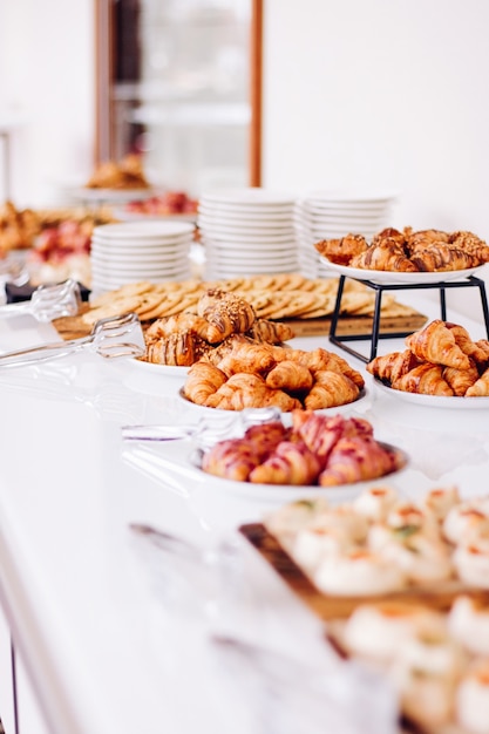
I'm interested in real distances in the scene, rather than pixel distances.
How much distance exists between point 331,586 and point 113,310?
1018 millimetres

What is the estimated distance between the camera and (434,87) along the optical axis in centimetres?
204

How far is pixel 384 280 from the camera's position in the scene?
148 centimetres

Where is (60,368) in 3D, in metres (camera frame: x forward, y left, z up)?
(1.47, 0.26, 0.00)

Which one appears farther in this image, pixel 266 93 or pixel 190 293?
pixel 266 93

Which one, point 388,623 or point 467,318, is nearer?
point 388,623

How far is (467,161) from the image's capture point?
75.9 inches

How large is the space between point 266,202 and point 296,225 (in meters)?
0.13

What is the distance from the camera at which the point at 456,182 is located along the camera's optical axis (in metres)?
1.98

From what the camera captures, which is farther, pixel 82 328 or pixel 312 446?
pixel 82 328

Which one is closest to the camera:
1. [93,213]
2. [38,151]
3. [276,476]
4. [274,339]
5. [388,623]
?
[388,623]

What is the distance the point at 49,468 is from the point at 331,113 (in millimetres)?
1821

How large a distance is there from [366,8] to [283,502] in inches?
70.1

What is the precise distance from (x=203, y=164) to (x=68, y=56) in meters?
1.98

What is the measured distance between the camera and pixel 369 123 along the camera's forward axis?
240cm

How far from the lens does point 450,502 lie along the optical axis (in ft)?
2.63

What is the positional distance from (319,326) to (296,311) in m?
0.05

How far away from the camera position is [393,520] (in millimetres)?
747

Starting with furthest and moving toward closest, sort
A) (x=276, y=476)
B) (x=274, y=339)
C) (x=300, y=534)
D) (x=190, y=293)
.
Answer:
1. (x=190, y=293)
2. (x=274, y=339)
3. (x=276, y=476)
4. (x=300, y=534)

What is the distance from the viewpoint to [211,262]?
2.09 meters

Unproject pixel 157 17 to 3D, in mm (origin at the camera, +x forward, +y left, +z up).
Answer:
(4273, 363, 1463)

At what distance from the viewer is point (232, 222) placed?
2.04m

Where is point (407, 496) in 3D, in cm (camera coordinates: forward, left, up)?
(95, -15, -12)
